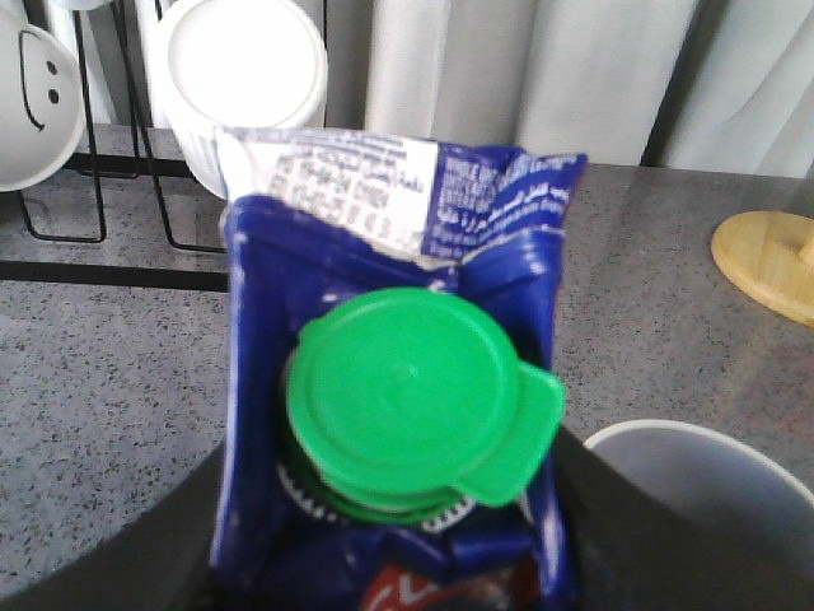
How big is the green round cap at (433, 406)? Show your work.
Real span ~ 3.4 cm
Edge pixels: (285, 406), (564, 406)
Apparent span = 564 - 285 = 279 px
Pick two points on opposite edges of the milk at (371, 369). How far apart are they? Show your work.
Real span ~ 3.8 cm
Edge pixels: (232, 367), (542, 373)
Apparent span = sqrt((542 - 232)**2 + (373 - 367)**2) = 310 px
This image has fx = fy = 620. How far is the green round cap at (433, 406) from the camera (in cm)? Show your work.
Distance = focal length * real span / apparent span = 620 * 3.4 / 279 = 7.6 cm
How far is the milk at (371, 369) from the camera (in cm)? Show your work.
Distance = focal length * real span / apparent span = 620 * 3.8 / 310 = 7.6 cm
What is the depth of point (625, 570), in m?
0.068
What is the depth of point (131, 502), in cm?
27.7
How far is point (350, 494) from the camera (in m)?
0.076
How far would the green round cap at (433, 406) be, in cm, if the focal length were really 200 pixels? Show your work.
Distance = focal length * real span / apparent span = 200 * 3.4 / 279 = 2.4 cm
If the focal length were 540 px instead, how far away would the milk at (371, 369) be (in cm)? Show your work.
Distance = focal length * real span / apparent span = 540 * 3.8 / 310 = 6.6 cm
